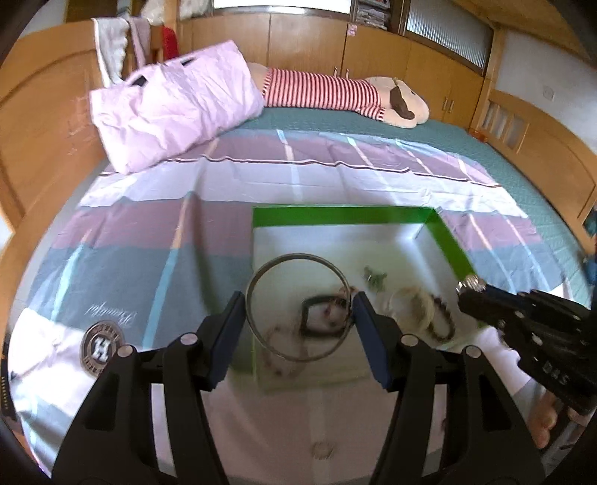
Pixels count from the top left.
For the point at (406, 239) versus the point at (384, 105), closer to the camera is the point at (406, 239).
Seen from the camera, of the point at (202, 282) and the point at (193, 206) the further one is the point at (193, 206).
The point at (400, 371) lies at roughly 6.4 cm from the camera.
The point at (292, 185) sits 43.6 cm from the camera.
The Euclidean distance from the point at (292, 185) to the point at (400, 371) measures 40.3 cm.
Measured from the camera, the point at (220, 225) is 34.3 cm away.
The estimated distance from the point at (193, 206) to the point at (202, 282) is 14.8 cm.
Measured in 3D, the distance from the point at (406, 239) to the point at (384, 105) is 76.5 cm.
